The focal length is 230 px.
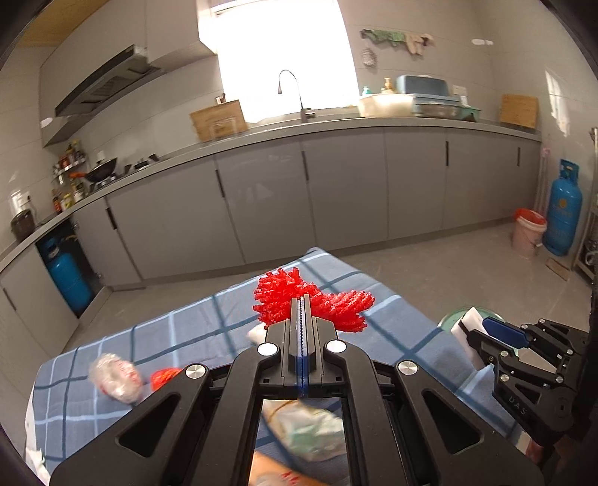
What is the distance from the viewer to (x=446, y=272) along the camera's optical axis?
3.534 ft

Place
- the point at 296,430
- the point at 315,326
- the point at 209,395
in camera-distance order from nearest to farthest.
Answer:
1. the point at 209,395
2. the point at 315,326
3. the point at 296,430

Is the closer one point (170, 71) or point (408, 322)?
point (408, 322)

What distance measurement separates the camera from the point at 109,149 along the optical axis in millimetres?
1402

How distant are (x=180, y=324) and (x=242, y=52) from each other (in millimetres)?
1738

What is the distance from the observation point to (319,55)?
4.041 ft

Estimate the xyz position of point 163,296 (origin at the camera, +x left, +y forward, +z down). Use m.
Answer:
(0.881, 1.331, 0.338)

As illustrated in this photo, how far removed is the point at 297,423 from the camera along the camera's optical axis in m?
0.188

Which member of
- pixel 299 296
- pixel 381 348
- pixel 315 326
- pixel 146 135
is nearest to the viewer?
pixel 315 326

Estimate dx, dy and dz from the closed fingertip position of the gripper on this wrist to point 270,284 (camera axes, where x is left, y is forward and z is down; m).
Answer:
(0.016, 0.016, -0.010)

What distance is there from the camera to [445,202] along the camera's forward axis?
1.202 metres

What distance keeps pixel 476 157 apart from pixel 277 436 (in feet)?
5.377

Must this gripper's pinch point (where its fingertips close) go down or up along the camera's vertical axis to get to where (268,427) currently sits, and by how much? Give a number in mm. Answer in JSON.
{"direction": "down", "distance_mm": 192}

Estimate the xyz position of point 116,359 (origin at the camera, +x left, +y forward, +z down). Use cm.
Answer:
(29.7, 25.7, 18.8)

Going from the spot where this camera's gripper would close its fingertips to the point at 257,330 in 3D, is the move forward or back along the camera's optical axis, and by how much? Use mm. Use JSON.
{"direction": "forward", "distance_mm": 211}

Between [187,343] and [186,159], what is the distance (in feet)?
3.216

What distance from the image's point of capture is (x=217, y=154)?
1035 mm

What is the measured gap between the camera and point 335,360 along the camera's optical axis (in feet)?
0.246

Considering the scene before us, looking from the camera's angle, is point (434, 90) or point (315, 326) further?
point (434, 90)

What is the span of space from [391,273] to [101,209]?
6.013 ft

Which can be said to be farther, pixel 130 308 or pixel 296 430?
pixel 130 308

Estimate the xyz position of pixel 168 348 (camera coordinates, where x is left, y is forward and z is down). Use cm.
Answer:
(23.3, 34.5, 18.7)

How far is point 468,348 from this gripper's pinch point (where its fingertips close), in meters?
0.183

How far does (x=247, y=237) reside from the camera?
126.9cm

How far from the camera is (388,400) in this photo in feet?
0.210

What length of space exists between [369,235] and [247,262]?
2.413ft

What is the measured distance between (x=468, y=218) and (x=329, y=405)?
5.199ft
